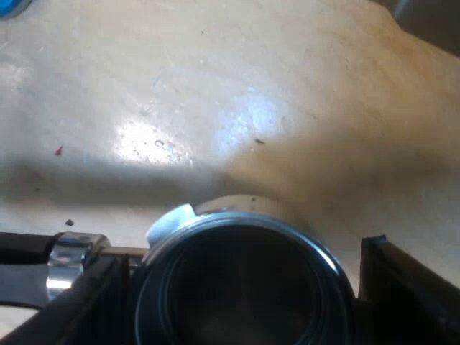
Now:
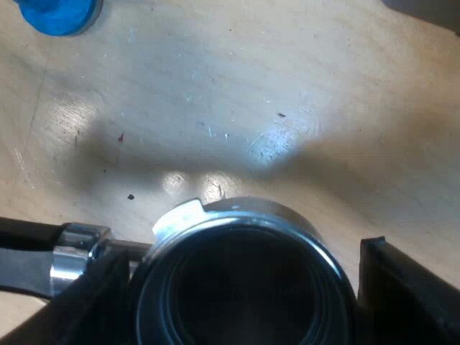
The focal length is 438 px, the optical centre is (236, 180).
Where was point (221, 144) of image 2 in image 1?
[185, 170]
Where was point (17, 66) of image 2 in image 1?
out of view
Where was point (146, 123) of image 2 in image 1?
[92, 136]
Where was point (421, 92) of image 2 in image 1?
[427, 130]
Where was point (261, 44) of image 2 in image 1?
[239, 54]
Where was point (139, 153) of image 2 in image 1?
[82, 172]
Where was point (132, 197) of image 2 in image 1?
[72, 223]
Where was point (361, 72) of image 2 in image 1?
[358, 100]
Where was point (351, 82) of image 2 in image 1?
[345, 110]
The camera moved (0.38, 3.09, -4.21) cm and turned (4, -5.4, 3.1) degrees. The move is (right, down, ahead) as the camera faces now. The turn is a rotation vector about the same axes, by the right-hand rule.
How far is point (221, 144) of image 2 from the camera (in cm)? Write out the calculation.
Same point in image 1: (185, 170)
Lens distortion: small
Without the rotation = (185, 170) rotated by (-4, 5.4, -3.1) degrees = (227, 202)
Parallax in y = 202 - 144 = 58 px
Pixels from centre = 202 - 180 = 22 px
Depth = (focal length * move down - pixels from centre * move ahead) / parallax = (438 * 3.09 - 22 * (-4.21)) / 58 = (1353.42 - (-92.62)) / 58 = 1446.04 / 58 = 24.9 cm
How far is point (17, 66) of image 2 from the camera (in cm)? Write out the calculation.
Same point in image 1: out of view, so can't triangulate
Depth ~ 27.4 cm
